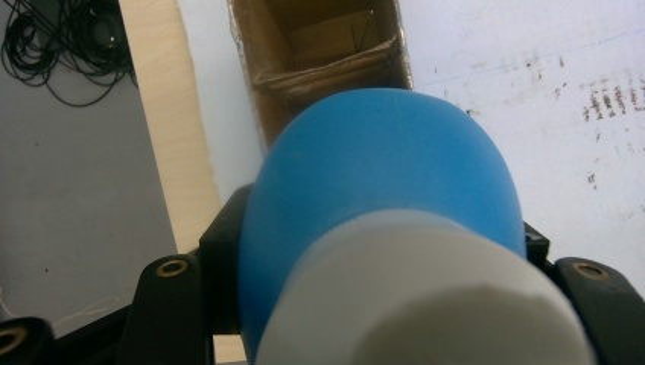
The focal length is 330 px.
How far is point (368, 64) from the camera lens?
0.765ft

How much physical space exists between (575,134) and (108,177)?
1321 millimetres

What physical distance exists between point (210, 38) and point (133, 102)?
2.945 ft

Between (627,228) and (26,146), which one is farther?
(26,146)

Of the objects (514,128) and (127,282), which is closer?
(514,128)

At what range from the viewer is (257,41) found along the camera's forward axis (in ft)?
0.822

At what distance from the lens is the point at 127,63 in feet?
3.531

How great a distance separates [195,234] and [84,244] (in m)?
1.068

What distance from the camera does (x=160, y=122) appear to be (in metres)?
0.428

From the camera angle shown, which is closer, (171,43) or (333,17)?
(333,17)

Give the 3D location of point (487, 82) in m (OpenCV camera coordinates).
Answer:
(0.176, -0.107, 0.351)

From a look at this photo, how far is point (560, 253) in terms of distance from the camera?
0.357 m

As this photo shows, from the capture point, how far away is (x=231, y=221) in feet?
0.325

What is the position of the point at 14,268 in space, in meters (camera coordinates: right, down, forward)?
(-1.199, 0.333, 1.276)

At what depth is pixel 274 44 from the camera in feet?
0.983

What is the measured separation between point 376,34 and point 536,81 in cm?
17.6

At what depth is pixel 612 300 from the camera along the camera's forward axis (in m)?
0.071
